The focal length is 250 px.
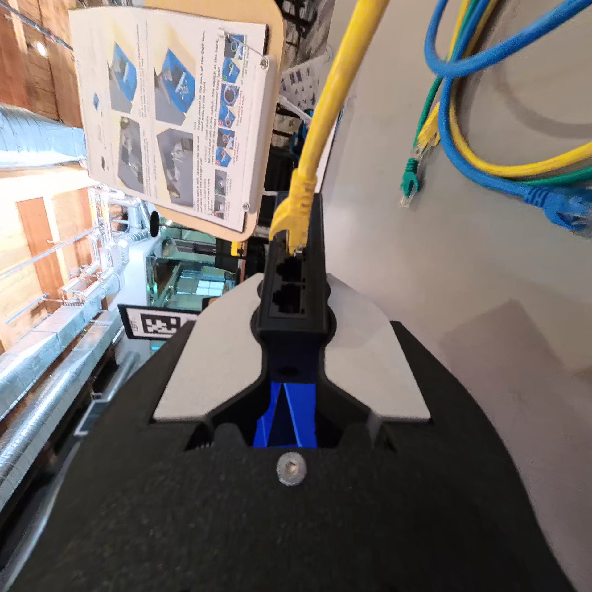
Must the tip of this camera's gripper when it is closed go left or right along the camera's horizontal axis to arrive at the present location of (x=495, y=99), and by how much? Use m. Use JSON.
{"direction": "right", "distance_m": 0.131}

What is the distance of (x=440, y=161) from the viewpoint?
201 mm

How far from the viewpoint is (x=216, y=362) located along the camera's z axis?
76mm

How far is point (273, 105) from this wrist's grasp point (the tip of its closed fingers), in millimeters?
368

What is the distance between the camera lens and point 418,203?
0.720 ft

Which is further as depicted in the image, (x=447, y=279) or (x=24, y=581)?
(x=447, y=279)

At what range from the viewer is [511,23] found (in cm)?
15.6

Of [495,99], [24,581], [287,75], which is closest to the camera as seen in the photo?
[24,581]

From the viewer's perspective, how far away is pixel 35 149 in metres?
2.296

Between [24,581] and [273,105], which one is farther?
[273,105]

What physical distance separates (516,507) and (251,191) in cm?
44.2

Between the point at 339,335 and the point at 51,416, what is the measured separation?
4.569 meters

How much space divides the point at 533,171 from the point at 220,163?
42.3cm

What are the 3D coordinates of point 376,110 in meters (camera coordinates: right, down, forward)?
(0.098, -0.225, 0.301)

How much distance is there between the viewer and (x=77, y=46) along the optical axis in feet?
1.535

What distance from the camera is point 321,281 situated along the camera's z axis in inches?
3.64

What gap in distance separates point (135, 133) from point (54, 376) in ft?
14.552

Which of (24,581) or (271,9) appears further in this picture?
(271,9)

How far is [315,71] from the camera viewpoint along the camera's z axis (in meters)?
1.903

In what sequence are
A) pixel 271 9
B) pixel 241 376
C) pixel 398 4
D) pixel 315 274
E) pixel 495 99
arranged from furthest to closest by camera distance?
pixel 271 9 → pixel 398 4 → pixel 495 99 → pixel 315 274 → pixel 241 376

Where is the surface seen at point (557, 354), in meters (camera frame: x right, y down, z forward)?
(0.128, 0.028, 0.121)

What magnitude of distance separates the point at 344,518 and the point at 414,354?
5.1 cm

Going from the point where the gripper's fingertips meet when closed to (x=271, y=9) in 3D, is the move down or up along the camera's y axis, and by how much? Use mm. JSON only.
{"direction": "up", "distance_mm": 372}

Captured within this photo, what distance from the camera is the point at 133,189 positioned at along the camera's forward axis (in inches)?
20.21

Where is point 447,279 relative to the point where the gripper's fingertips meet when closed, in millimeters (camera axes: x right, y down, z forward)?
(114, -3, 41)

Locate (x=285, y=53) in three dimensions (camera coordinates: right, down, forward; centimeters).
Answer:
(-20.7, -486.3, 498.1)

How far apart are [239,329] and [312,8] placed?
5060mm
